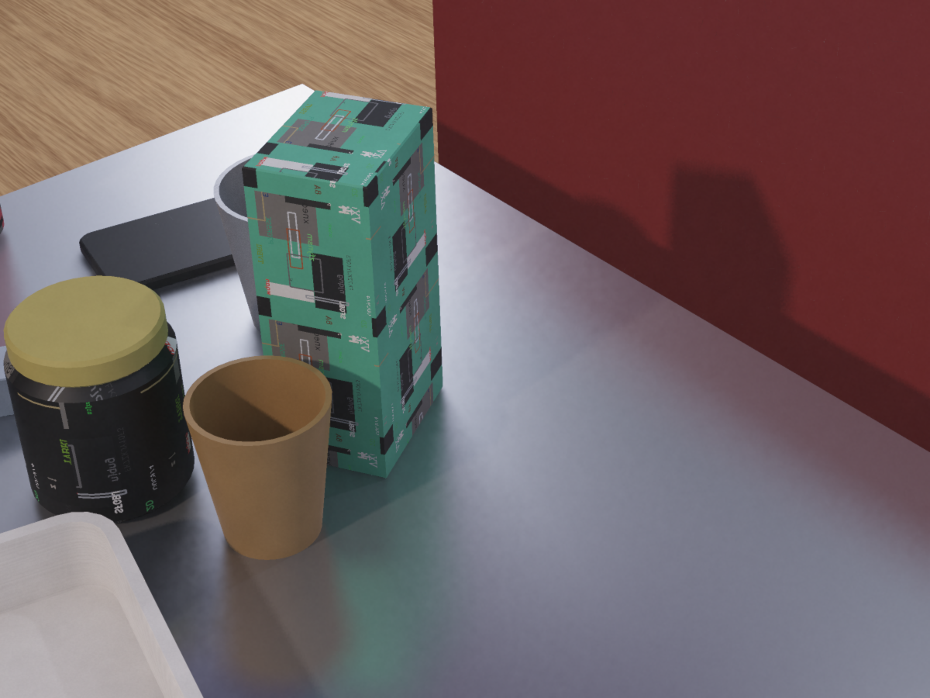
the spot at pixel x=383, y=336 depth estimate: 812mm
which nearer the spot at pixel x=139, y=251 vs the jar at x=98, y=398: the jar at x=98, y=398
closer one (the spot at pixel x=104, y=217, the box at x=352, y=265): the box at x=352, y=265
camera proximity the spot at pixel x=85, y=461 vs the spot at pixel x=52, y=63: the spot at pixel x=85, y=461
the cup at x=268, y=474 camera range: 768mm
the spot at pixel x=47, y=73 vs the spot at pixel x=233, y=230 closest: the spot at pixel x=233, y=230
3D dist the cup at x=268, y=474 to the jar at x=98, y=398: 90mm
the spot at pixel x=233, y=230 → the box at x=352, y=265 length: 151mm
